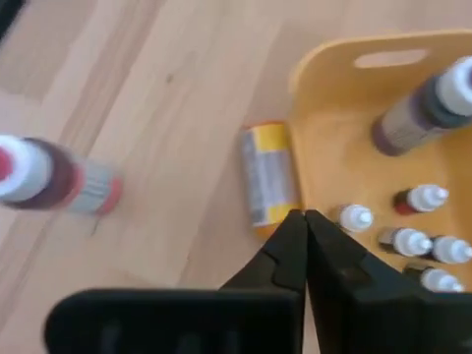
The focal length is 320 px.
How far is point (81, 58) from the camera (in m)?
0.24
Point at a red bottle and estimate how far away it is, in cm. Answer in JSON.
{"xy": [22, 172], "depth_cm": 13.6}
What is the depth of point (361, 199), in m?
0.24
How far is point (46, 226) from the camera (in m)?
0.22
